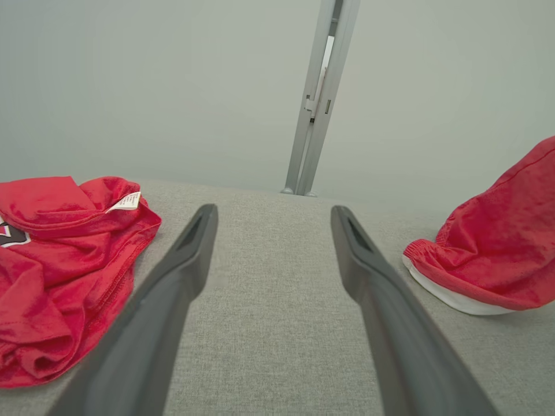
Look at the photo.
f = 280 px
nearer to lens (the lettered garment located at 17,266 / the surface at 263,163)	The lettered garment located at 17,266.
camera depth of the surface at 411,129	768 millimeters.
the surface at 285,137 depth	754 millimeters.
